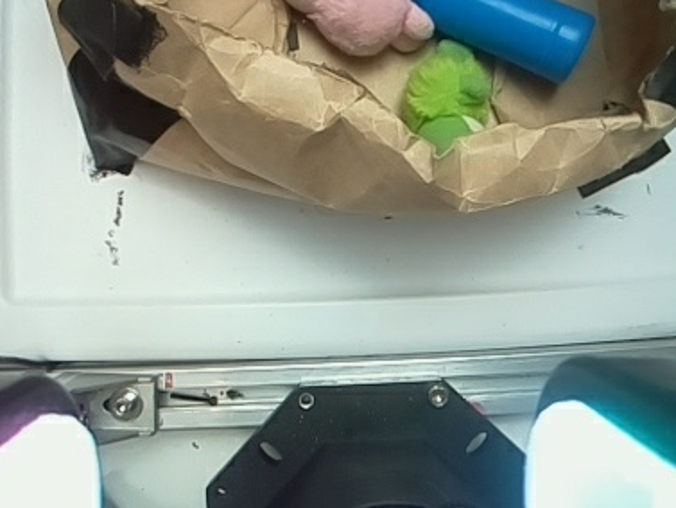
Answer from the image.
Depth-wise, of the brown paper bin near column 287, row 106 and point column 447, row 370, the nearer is the brown paper bin near column 287, row 106.
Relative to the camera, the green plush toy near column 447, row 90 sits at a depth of 10.8 inches.
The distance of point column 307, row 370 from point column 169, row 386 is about 2.9 inches.
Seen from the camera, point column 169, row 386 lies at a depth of 12.2 inches.
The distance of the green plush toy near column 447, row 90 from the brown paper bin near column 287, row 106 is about 4.3 inches.
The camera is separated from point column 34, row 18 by 11.6 inches.
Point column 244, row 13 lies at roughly 11.6 inches from the camera.
